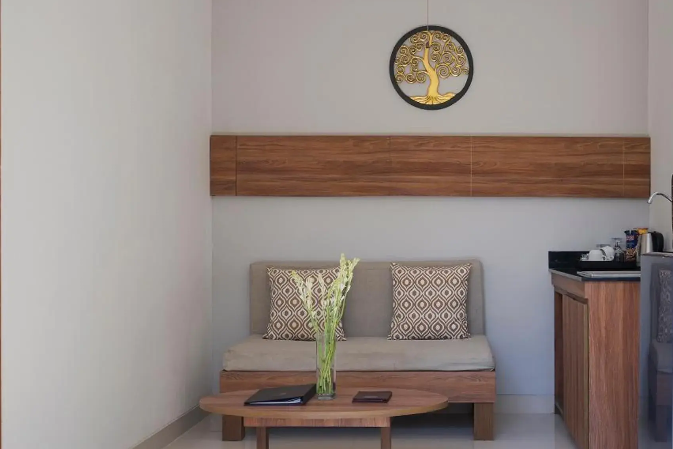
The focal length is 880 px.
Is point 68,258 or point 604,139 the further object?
point 604,139

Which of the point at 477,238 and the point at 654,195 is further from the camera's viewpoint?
the point at 477,238

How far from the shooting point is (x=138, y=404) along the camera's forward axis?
4.54 meters

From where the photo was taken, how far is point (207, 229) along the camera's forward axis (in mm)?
5928

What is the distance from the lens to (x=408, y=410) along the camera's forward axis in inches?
145

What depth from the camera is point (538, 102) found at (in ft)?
18.9

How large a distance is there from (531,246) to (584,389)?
1672 millimetres

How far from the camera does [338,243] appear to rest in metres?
5.93

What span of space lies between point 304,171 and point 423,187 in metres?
0.80

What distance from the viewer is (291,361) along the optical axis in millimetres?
5073

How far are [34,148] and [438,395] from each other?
6.88ft

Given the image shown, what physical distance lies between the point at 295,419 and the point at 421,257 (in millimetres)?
2435

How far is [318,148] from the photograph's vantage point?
19.2ft

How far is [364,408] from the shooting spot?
3.65m

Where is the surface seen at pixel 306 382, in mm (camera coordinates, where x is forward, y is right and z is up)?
(5028, -164, -896)

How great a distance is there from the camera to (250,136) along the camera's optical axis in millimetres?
5922

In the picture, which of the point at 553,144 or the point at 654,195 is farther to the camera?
the point at 553,144

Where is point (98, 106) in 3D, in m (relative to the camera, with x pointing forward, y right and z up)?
(4.10, -1.07, 0.53)

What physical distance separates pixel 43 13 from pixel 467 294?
124 inches

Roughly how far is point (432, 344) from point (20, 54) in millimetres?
2846

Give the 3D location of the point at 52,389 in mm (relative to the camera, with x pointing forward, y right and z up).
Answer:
(3584, -1111, -651)
